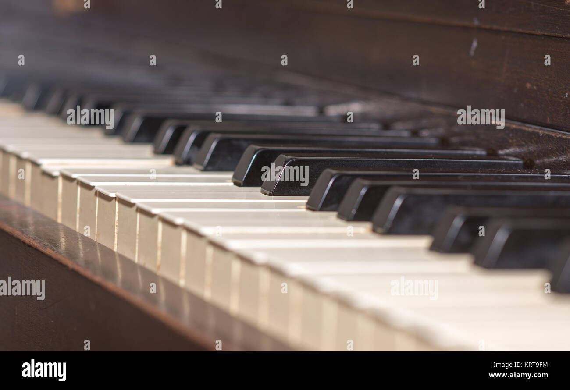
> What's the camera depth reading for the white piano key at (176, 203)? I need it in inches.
Approx. 14.6 in
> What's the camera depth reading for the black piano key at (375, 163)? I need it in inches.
Approx. 15.9 in
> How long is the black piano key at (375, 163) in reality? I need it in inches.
Approx. 3.4 in
